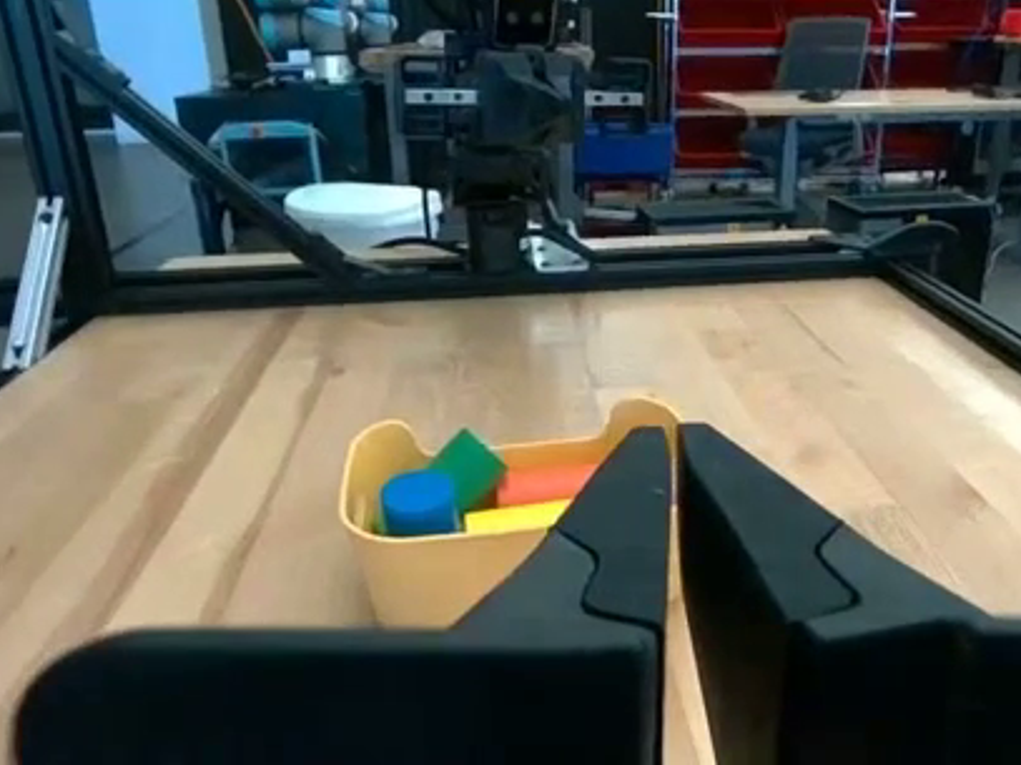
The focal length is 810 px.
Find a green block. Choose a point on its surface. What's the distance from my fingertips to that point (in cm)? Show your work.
Where the fingertips would meet: pixel (669, 454), depth ~ 10.9 cm
Green block: pixel (475, 467), depth ~ 37.3 cm
Ahead = object depth - fingertip depth = 37.3 - 10.9 = 26.4 cm
Right of the fingertips ~ -6.4 cm
Down from the fingertips ~ 5.1 cm
Straight-line distance = sqrt(ahead**2 + right**2 + down**2) = sqrt(26.4**2 + (-6.4)**2 + 5.1**2) = 27.6 cm
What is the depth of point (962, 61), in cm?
385.3
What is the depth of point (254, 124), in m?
2.38
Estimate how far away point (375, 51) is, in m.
2.54
